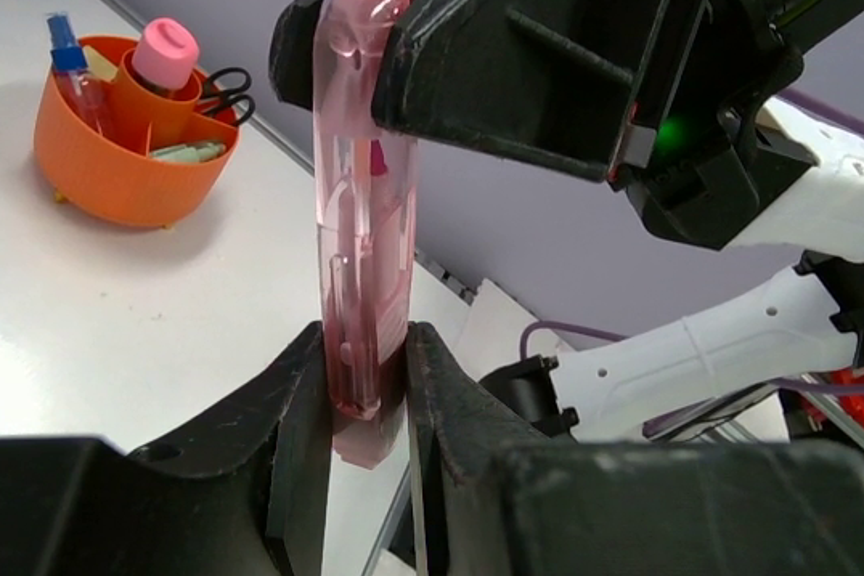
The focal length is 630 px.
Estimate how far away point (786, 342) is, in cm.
41.1
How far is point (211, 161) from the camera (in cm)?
49.5
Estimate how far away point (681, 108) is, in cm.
24.2
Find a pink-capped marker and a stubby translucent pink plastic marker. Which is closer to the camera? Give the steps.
Pink-capped marker: pixel (167, 53), depth ≈ 45.1 cm
Stubby translucent pink plastic marker: pixel (363, 162), depth ≈ 10.0 cm
Depths: 10.0 < 45.1
Answer: stubby translucent pink plastic marker
